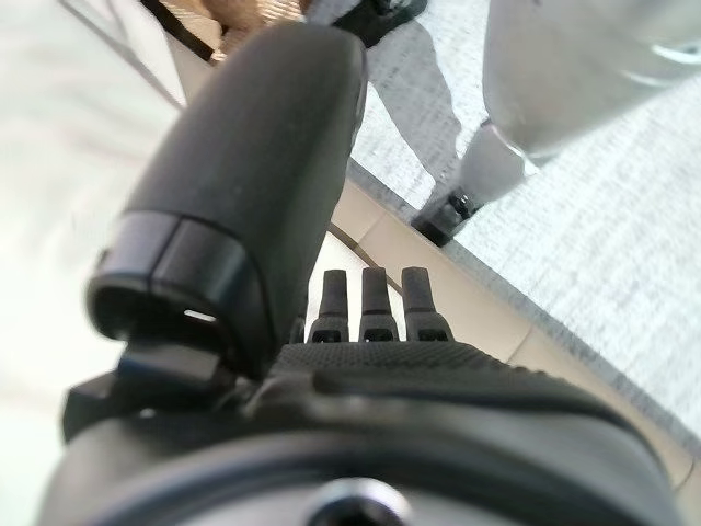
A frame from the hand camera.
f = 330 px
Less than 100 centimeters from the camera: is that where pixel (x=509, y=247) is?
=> Yes
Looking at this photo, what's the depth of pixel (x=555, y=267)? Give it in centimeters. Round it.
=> Around 61 centimeters.
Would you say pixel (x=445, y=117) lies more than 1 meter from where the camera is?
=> No
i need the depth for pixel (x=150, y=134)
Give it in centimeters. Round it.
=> 44 centimeters from the camera.
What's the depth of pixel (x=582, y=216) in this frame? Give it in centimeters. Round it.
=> 59 centimeters or so.
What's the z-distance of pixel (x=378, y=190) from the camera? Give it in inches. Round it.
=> Its depth is about 26 inches.
